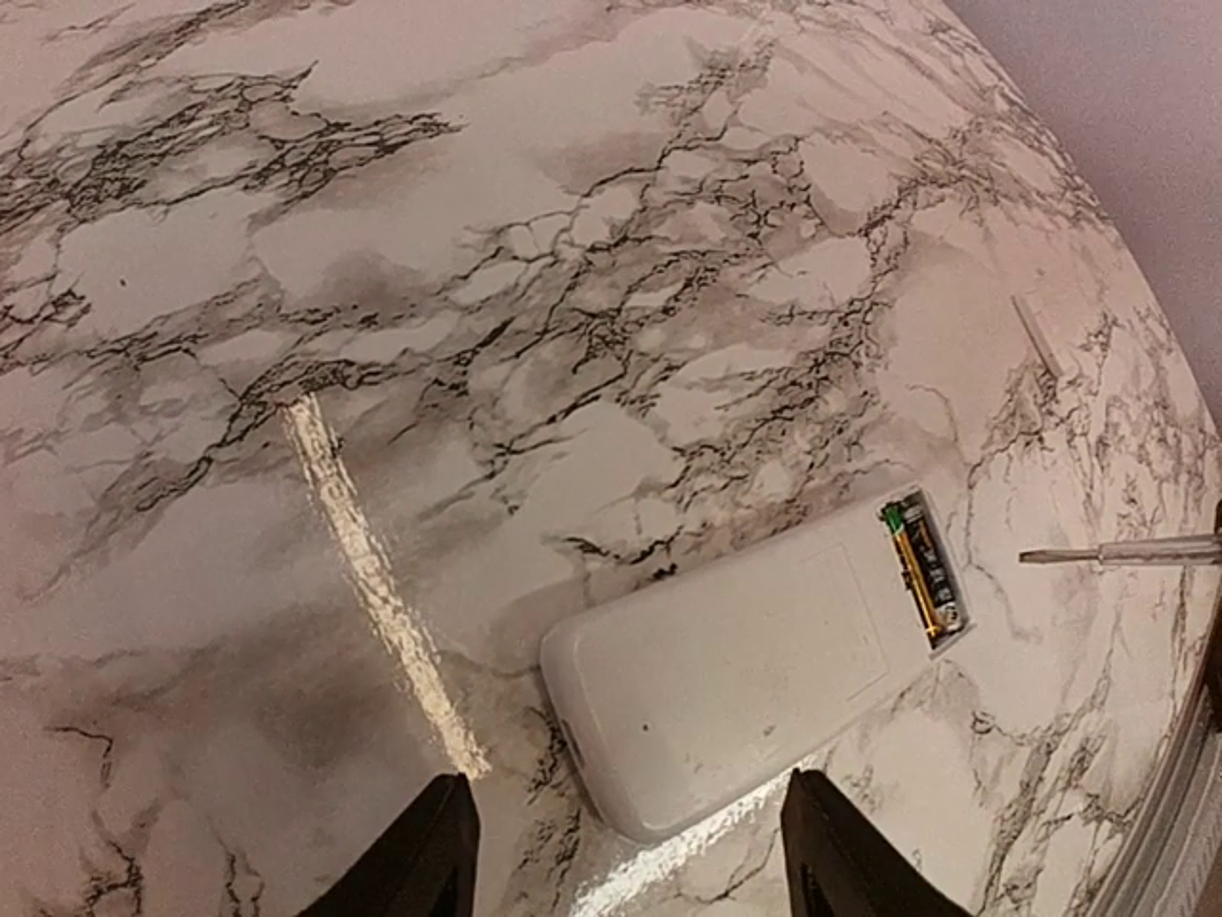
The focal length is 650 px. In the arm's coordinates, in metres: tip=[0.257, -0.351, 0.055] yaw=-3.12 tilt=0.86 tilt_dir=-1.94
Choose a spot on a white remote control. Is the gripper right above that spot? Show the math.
White remote control: pixel (745, 669)
Where the gripper would land: (546, 777)
Gap right in the image ≈ 0.042 m
Gap up in the image ≈ 0.024 m
Image right, in the arm's axes = (cos(yaw), sin(yaw)) = (cos(-3.12), sin(-3.12)) = (-1.000, -0.022)
Image up, in the arm's axes = (-sin(yaw), cos(yaw)) = (0.022, -1.000)
Move = gap right × image right + gap up × image up = 0.042 × (-1.000, -0.022) + 0.024 × (0.022, -1.000) = (-0.041, -0.025) m
Target = tip + move = (0.257, -0.351) + (-0.041, -0.025) = (0.216, -0.376) m
Distance to move = √((-0.041)² + (-0.025)²) = 0.048 m
Lined up (within 0.02 m)? 0.048 ≥ 0.02, so no
